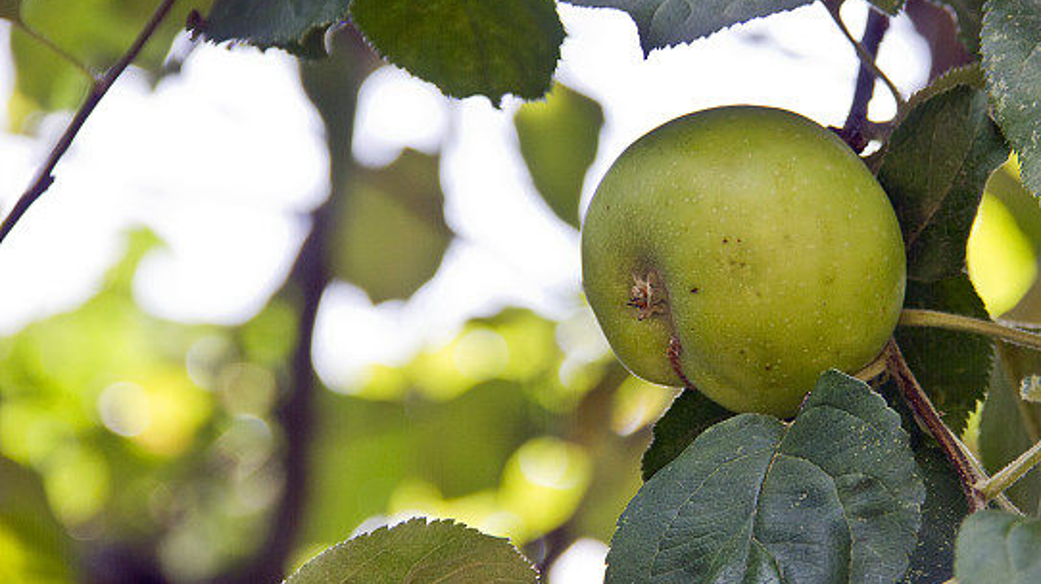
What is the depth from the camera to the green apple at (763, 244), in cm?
108.6
